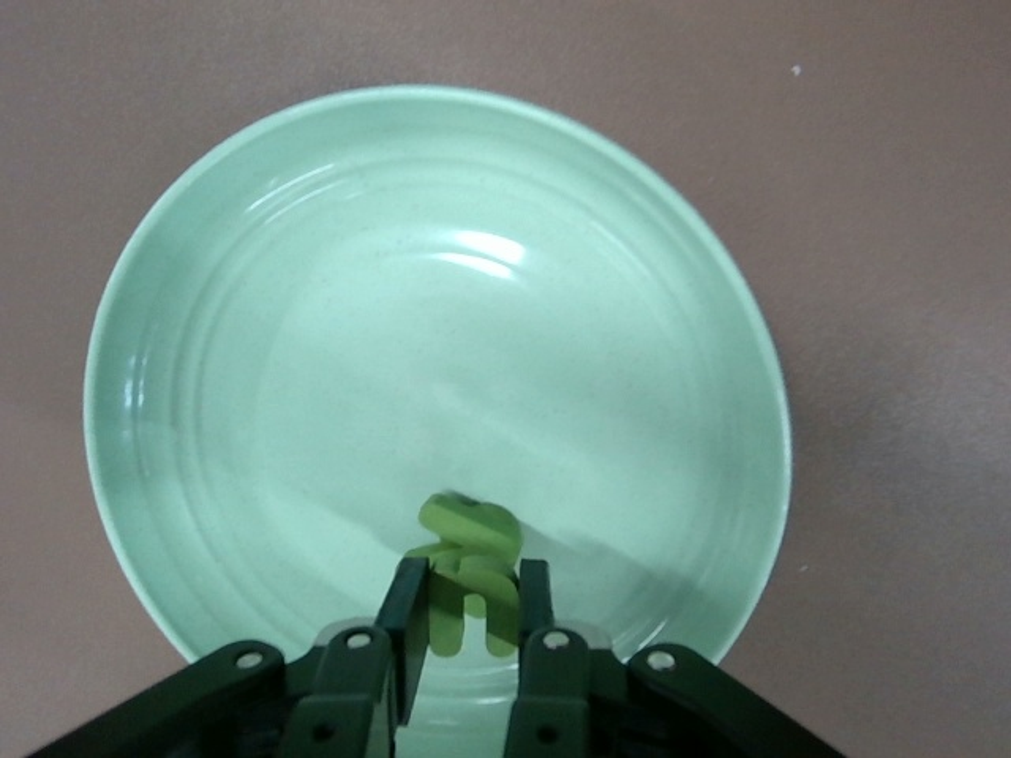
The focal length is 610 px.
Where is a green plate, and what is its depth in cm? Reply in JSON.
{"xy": [408, 292], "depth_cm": 18.2}
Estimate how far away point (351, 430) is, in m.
0.19
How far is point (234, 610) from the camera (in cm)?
20.3
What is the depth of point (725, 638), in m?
0.17
